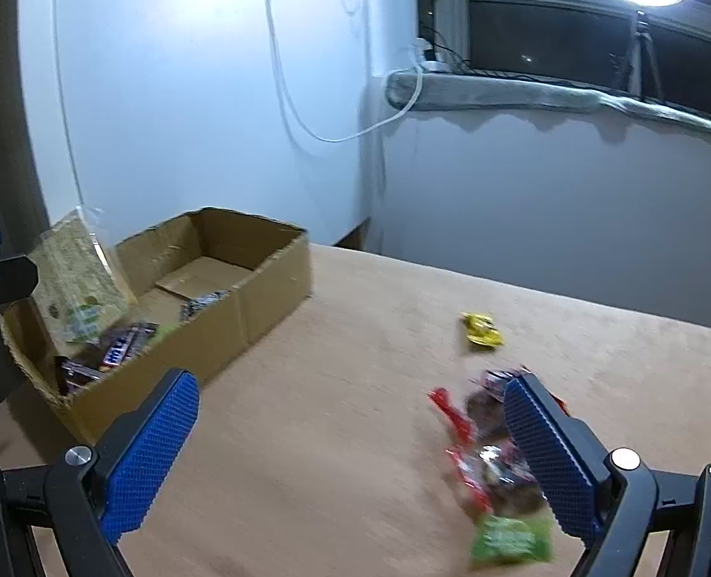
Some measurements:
How far into the scene is the yellow wrapper at pixel (483, 331), counting from the camera? Reply in plain English. -> It's about 12.0 inches away.
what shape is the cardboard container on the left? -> rectangular, with an open top
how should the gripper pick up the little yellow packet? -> close the fingers gently around its sides so it doesn't get crushed.
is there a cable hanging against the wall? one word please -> yes
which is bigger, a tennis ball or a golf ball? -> a tennis ball
Range to pixel (68, 110)? Reply in plain English. -> Around 10.1 inches.
